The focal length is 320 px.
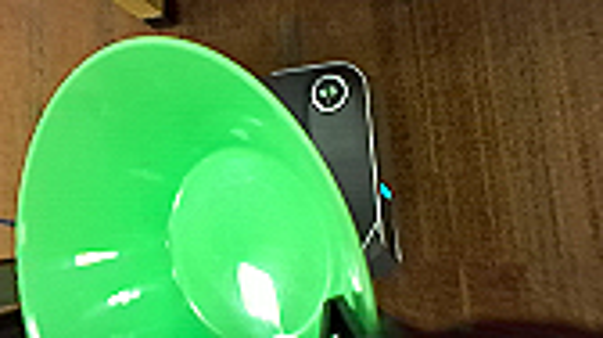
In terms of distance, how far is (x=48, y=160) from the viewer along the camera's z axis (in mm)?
170

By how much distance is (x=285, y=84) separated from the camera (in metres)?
0.508

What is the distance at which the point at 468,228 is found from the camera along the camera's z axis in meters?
0.672

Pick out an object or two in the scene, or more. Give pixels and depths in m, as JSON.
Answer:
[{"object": "large lime green bowl", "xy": [181, 206], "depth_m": 0.192}]

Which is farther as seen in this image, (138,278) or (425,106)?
(425,106)

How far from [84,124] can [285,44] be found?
0.717m

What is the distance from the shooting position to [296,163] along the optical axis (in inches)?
5.98

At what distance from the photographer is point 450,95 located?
0.696m

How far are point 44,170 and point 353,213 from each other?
35.4 cm

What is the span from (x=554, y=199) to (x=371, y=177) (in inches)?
17.51

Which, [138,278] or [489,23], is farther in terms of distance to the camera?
[489,23]

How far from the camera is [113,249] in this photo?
0.182m

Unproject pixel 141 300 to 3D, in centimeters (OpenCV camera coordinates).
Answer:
(-8.8, 7.3, 18.0)

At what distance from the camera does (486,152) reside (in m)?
0.671

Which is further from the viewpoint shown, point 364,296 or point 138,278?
point 138,278

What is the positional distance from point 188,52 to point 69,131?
0.275 feet

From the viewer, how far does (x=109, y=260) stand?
0.181 m

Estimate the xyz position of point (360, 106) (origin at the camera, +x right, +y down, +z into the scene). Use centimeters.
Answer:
(8.6, -9.0, 46.7)
